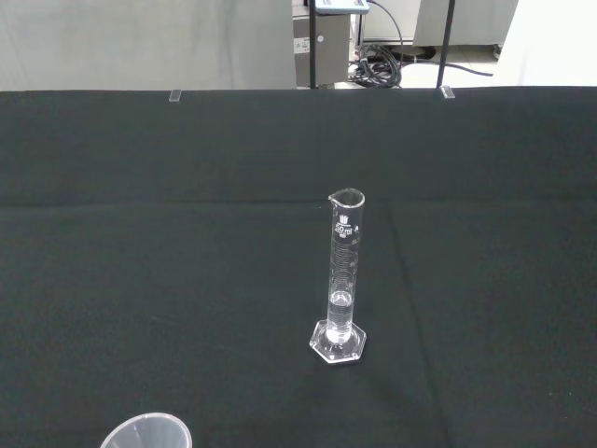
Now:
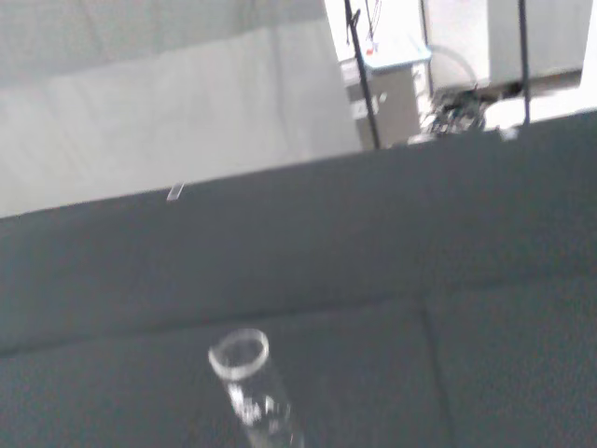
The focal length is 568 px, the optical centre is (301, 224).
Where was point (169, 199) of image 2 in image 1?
[171, 100]
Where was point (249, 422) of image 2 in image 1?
[341, 237]
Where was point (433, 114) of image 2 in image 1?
[356, 63]
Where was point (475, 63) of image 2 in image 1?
[404, 23]
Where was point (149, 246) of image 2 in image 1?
[164, 138]
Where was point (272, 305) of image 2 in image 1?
[279, 195]
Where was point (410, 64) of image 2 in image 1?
[350, 12]
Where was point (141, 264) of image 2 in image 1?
[161, 151]
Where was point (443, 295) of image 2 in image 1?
[403, 202]
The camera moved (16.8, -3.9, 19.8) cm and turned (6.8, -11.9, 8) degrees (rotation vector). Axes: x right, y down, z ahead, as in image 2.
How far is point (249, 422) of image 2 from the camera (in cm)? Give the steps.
In image 1: (341, 237)
Lens distortion: small
Corrected for the turn = (341, 237) rotated by (-6.8, 11.9, -8) degrees = (470, 292)
Shift in x = 470 − 249 = 221 px
Pixels from centre = 470 − 301 = 169 px
Depth = (focal length × move right − pixels from centre × move ahead) / shift = (568 × 16.8 − 169 × 19.8) / 221 = (9542.4 − 3346.2) / 221 = 6196.2 / 221 = 28.0 cm
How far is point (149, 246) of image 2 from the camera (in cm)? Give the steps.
In image 1: (164, 138)
Lens distortion: small
Corrected for the turn = (164, 138) rotated by (-6.8, 11.9, -8) degrees = (279, 219)
Shift in x = 279 − 149 = 130 px
Pixels from centre = 279 − 301 = -22 px
Depth = (focal length × move right − pixels from centre × move ahead) / shift = (568 × 16.8 − (-22) × 19.8) / 130 = (9542.4 − (-435.6)) / 130 = 9978 / 130 = 76.8 cm
